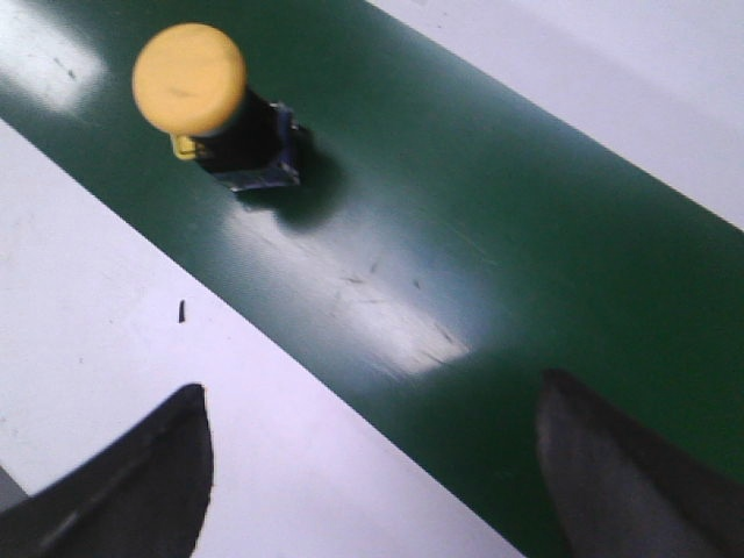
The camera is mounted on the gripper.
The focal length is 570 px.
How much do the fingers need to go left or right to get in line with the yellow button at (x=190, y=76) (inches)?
Left by 2.2 in.
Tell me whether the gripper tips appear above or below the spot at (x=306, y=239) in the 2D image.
Below.
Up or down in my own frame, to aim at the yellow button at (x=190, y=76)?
Up.
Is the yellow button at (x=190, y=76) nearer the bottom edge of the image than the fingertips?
No.
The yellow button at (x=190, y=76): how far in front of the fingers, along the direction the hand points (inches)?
3.2 in.
